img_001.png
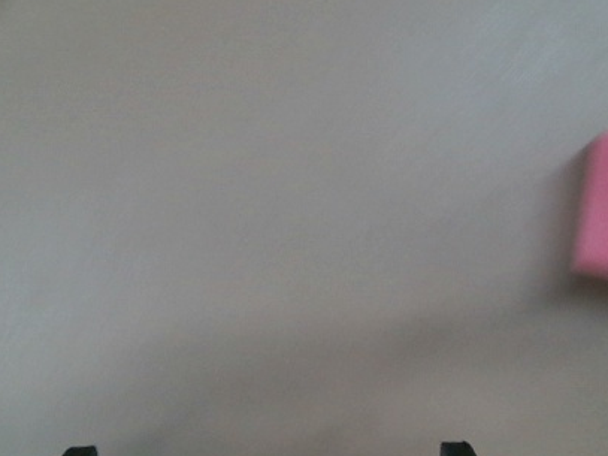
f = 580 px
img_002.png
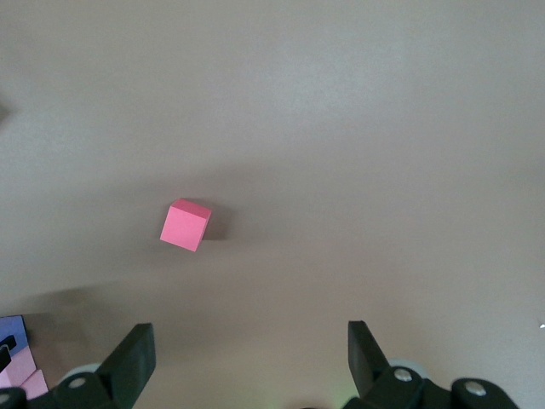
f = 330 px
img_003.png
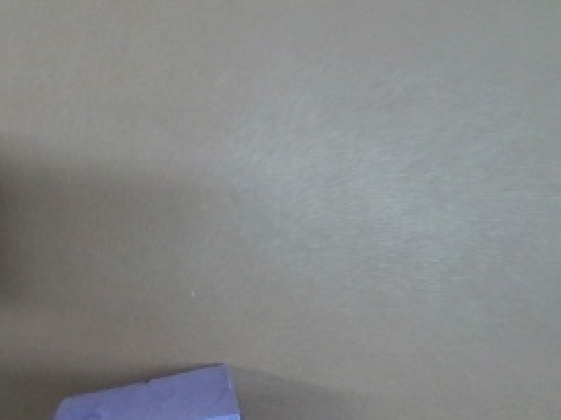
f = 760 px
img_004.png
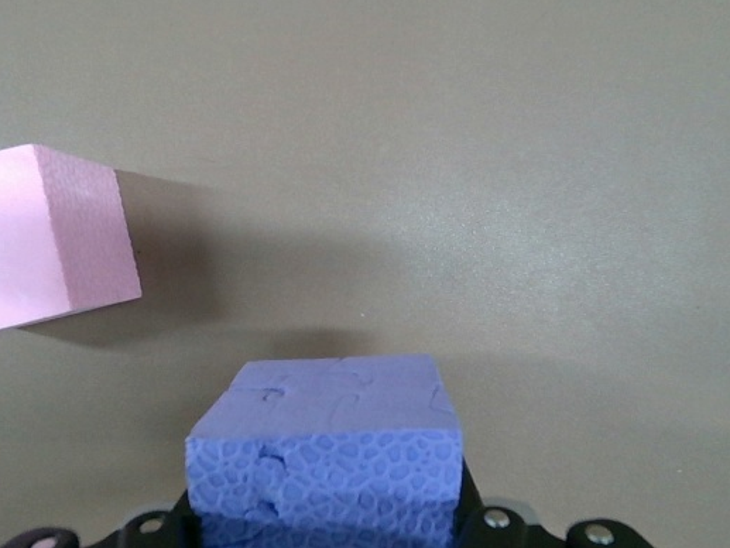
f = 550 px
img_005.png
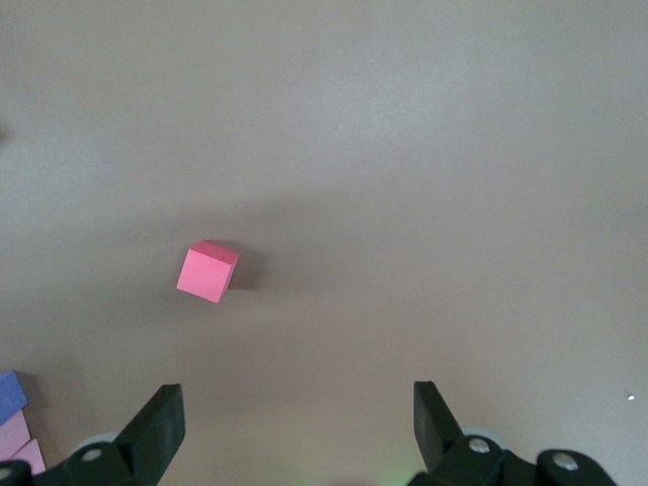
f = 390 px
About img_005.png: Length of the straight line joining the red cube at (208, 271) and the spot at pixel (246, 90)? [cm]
25.0 centimeters
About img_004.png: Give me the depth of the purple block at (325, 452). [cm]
11.8 centimeters
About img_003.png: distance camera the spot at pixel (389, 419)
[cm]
27.1 centimeters
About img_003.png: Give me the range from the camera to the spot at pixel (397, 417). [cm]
27.2 centimeters
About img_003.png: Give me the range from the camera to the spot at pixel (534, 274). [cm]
27.7 centimeters
